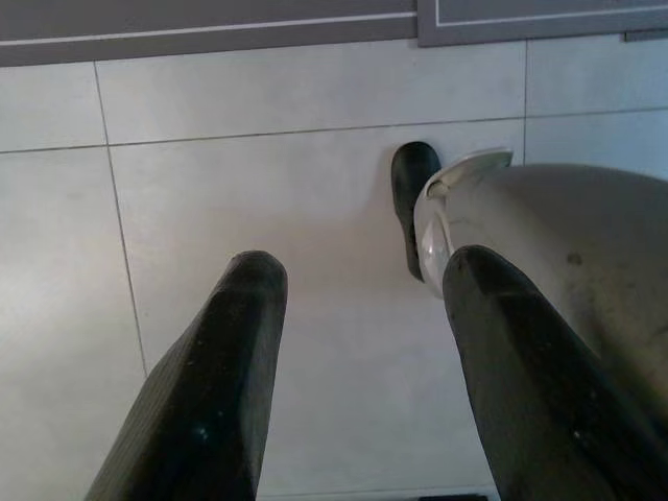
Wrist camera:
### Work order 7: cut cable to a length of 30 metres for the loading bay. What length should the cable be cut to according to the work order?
30 metres

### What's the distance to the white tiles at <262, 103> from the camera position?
56.2 centimetres

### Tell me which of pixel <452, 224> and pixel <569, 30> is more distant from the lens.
Pixel <569, 30>

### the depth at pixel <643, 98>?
54.8 centimetres

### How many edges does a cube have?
12 edges

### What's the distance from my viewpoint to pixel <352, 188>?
58.3 centimetres

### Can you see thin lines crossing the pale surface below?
Yes, dark thin lines

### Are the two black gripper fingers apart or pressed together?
Apart

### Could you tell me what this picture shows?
Two black gripper fingers are seen over a light tiled floor, with a rounded greyish-white object on the right partly covering a black object.

